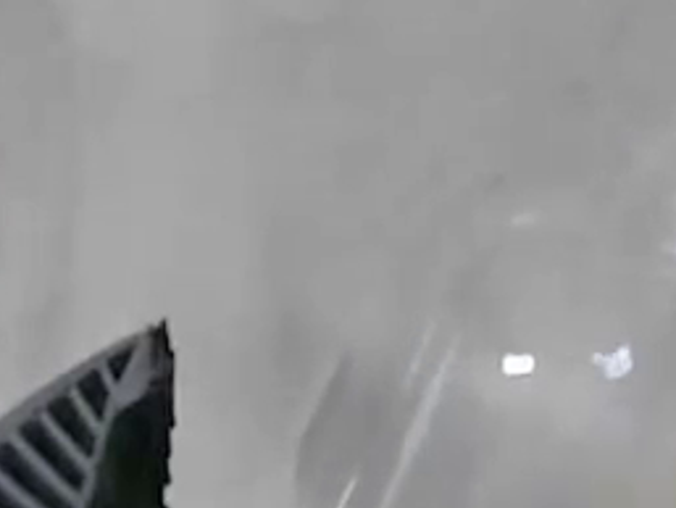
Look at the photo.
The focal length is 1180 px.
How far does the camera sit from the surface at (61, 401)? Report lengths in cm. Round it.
11
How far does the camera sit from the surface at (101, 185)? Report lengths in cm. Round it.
14
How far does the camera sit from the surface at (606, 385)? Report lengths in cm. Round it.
14
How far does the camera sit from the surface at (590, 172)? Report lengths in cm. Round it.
13
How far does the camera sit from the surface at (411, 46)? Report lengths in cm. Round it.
13
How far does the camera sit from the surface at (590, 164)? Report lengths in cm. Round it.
13
